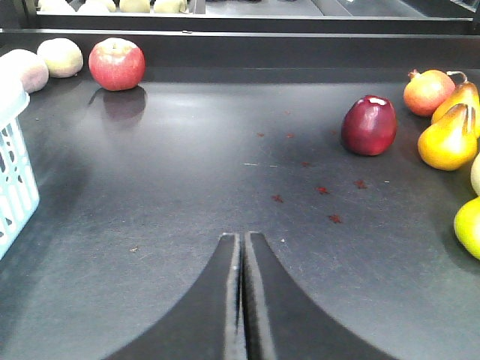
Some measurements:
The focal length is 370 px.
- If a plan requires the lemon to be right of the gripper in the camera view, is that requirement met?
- Yes.
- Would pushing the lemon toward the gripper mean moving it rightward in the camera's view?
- No.
